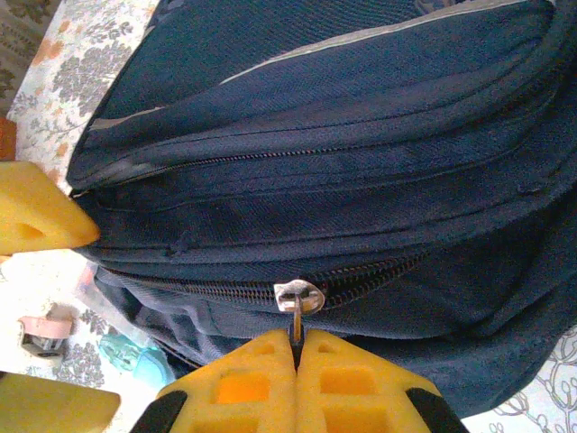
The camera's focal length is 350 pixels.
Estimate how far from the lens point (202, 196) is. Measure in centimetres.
It's roughly 12.9cm from the lens.

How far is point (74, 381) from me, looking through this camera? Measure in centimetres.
About 33.0cm from the camera.

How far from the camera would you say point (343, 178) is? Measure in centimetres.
It's roughly 11.3cm from the lens.

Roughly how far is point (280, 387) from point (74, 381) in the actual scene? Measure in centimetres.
Looks like 35.7cm.

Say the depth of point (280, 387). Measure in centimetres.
6.4cm or so.

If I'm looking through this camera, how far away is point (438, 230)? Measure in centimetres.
10.0cm.

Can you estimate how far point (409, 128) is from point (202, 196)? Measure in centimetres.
Best guess: 7.4cm.

